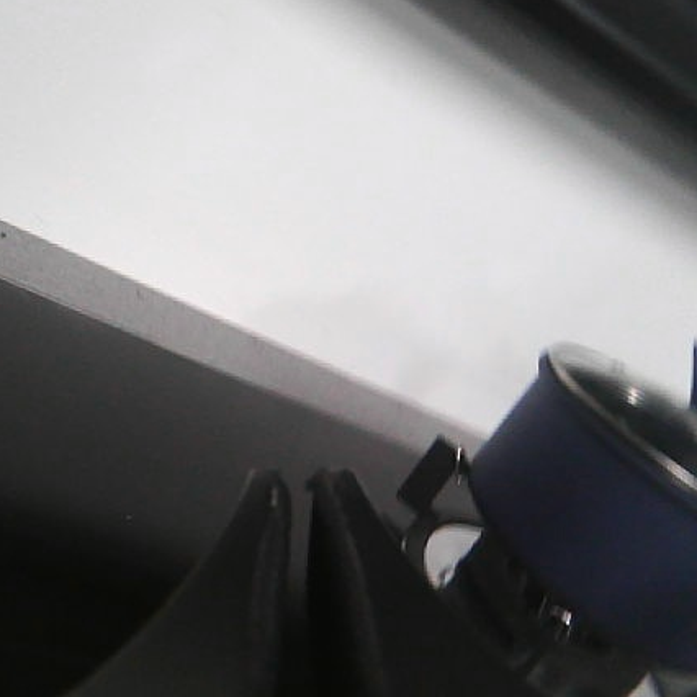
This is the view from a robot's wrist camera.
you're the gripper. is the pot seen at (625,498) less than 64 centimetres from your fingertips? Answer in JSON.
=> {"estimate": true}
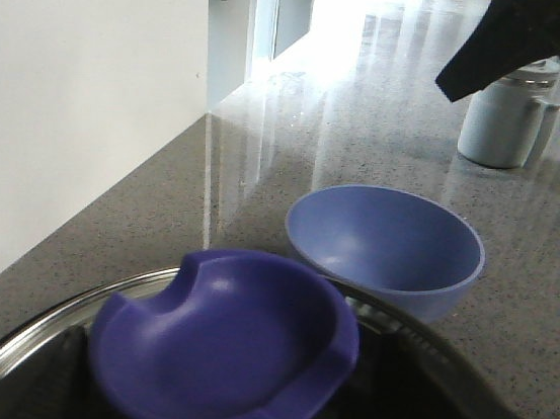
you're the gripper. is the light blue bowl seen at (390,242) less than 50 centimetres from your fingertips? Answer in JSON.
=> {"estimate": true}
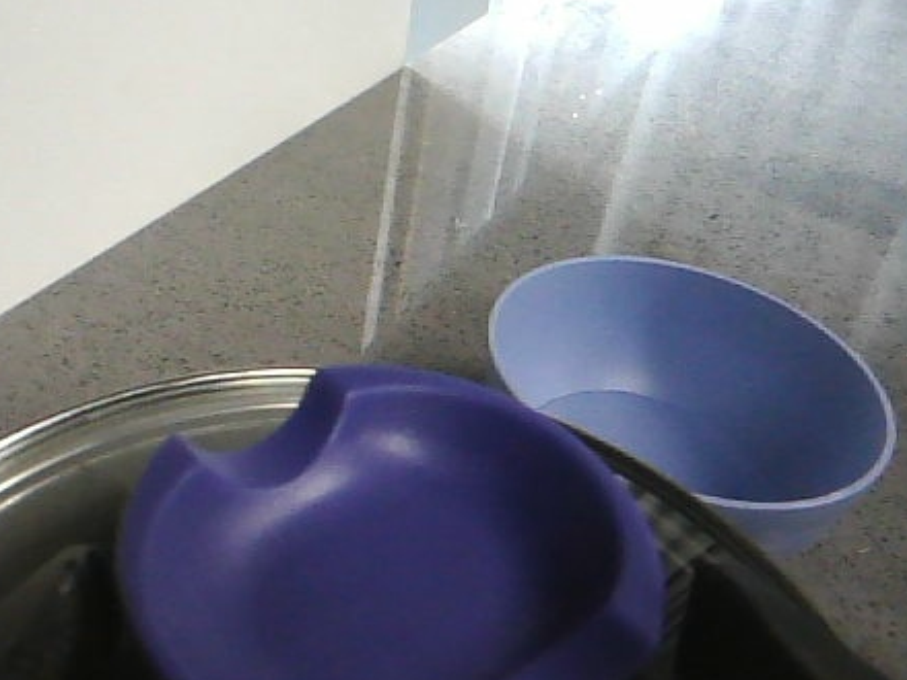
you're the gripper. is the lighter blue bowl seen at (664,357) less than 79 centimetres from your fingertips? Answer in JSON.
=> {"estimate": true}
